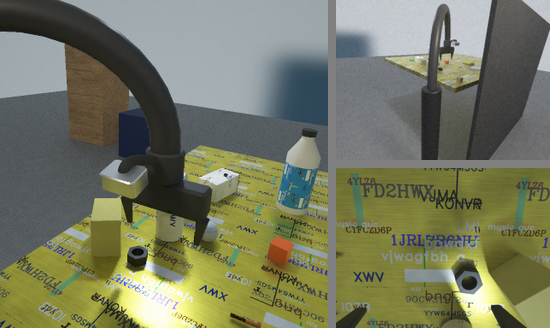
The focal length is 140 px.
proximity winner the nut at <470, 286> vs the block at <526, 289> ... The block
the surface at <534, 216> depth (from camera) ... 18.3 cm
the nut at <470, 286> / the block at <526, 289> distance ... 7.4 cm
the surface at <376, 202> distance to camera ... 17.6 cm
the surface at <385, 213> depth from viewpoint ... 18.0 cm
